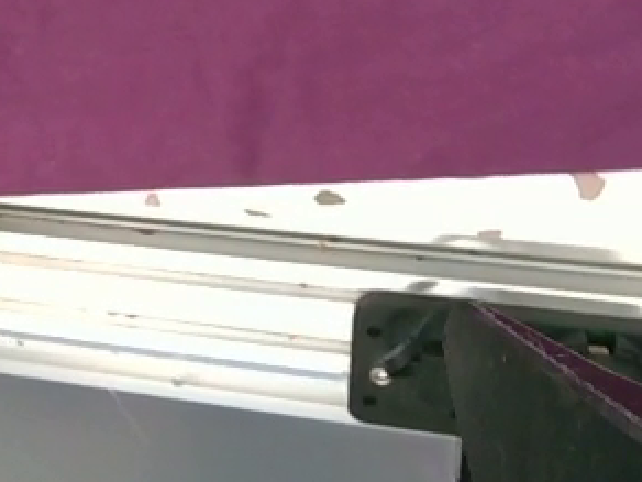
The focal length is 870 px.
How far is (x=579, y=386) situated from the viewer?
4.15 inches

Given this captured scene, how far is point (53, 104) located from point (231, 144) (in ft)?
0.260

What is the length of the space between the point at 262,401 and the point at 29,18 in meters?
0.212

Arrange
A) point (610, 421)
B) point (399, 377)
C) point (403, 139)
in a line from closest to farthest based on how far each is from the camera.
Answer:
1. point (610, 421)
2. point (403, 139)
3. point (399, 377)

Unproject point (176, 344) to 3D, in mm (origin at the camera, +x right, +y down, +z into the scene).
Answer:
(-71, 51, 420)

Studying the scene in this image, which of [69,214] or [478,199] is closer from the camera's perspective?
[478,199]

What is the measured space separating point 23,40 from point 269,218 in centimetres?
12.9

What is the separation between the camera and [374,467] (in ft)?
1.450

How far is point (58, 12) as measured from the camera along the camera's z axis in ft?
1.105

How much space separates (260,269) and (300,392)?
0.071 meters

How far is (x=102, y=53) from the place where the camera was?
0.344 meters

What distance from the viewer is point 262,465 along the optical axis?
1.486ft

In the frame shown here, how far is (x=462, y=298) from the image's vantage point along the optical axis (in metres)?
0.384

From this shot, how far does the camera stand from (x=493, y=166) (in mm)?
349

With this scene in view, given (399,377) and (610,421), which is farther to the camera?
(399,377)

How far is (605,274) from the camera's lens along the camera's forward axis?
371mm

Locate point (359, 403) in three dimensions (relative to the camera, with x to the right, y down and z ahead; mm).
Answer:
(17, 76, 411)

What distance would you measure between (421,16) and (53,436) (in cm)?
30.2

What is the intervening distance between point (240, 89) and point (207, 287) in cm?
10.1

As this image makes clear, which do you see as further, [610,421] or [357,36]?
[357,36]

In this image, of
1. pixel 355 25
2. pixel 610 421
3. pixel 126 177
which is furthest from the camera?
pixel 126 177

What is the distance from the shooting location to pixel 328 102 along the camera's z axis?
344 millimetres

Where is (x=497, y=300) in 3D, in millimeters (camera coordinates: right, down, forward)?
(74, 25, 385)
